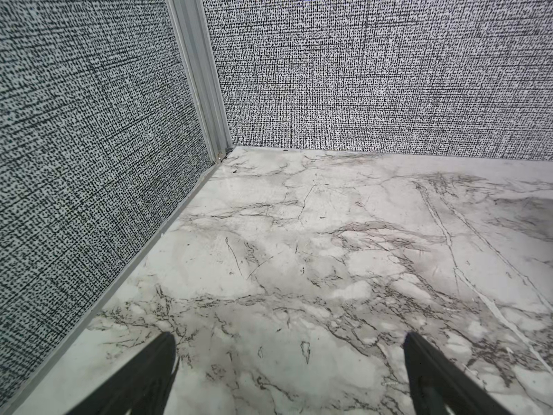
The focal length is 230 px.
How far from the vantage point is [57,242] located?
0.823 feet

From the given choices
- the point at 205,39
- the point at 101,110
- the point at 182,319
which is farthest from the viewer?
the point at 205,39

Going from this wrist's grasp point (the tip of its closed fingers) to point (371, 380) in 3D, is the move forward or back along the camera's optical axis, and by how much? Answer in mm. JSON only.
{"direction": "forward", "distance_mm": 75}

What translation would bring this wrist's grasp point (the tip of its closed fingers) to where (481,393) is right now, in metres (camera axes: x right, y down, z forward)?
(0.053, -0.004, -0.033)

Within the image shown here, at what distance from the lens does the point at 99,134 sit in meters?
0.284

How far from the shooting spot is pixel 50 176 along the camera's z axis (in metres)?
0.243

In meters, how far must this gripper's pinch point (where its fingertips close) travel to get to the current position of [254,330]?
0.122

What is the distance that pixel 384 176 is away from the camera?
35.7 centimetres

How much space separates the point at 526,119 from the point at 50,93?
2.096 ft

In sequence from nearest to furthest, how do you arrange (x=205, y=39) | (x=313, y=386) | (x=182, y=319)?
1. (x=313, y=386)
2. (x=182, y=319)
3. (x=205, y=39)

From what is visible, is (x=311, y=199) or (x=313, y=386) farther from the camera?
(x=311, y=199)

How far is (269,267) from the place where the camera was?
25.2 cm

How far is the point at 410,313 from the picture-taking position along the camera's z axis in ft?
0.663

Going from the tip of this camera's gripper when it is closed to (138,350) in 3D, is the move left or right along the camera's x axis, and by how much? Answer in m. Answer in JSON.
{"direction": "left", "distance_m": 0.122}

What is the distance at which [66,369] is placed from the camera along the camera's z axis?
19.5 cm

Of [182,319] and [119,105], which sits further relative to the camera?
[119,105]

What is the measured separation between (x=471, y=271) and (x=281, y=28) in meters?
0.418

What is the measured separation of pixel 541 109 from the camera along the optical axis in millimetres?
351

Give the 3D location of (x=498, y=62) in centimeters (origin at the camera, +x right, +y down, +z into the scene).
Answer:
(33.2, -20.3, 33.8)

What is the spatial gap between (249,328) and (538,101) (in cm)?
51.9

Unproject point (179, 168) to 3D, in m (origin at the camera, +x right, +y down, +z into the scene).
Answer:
(-0.168, -0.063, 0.412)

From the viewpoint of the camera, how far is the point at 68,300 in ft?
0.859

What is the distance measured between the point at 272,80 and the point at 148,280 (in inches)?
14.60

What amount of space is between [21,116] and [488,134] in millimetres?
619

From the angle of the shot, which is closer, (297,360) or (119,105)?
(297,360)

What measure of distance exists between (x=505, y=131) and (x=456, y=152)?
72 mm

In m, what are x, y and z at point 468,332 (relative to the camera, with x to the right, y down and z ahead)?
(0.160, 0.098, 0.186)
